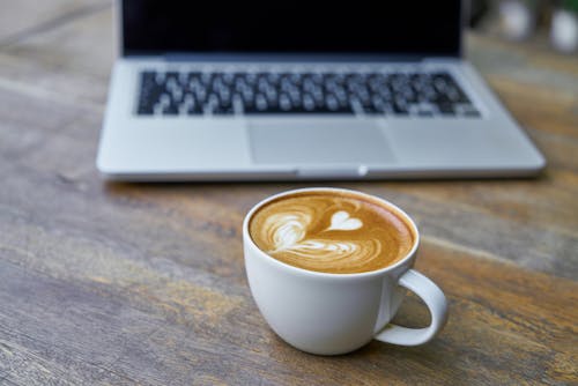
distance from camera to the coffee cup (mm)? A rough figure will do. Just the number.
552
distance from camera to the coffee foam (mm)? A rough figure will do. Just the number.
586
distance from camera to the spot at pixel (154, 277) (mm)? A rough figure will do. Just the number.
647
